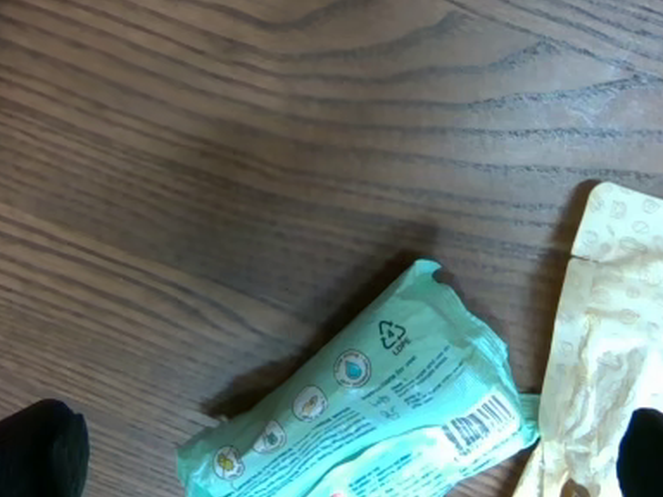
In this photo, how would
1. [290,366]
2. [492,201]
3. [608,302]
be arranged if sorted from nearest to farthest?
[608,302] < [492,201] < [290,366]

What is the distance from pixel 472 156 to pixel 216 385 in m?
0.135

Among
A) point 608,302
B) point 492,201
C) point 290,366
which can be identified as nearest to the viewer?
point 608,302

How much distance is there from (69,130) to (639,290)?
210mm

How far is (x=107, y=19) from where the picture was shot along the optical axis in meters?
0.204

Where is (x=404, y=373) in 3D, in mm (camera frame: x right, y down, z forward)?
(25, 42, 190)

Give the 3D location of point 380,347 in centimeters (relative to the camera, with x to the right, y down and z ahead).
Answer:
(1.7, 3.3, 18.9)

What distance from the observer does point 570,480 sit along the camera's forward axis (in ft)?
0.632

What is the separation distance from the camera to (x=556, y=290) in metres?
0.204

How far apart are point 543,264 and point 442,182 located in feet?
0.156

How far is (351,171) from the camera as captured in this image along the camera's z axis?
20.4 centimetres

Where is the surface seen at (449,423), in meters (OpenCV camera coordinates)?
(0.042, 0.062, 0.198)

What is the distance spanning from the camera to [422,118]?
0.197 metres

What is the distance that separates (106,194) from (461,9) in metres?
0.148

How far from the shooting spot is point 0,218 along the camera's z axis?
22.6 cm

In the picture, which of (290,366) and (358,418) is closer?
(358,418)

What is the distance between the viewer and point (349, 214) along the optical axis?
20.8cm

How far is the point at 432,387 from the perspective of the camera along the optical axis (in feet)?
0.630

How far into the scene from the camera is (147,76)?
8.13 inches

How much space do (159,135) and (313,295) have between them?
0.084 m

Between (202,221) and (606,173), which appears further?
(202,221)

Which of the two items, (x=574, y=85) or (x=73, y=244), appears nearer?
(x=574, y=85)

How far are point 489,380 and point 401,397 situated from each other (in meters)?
0.032
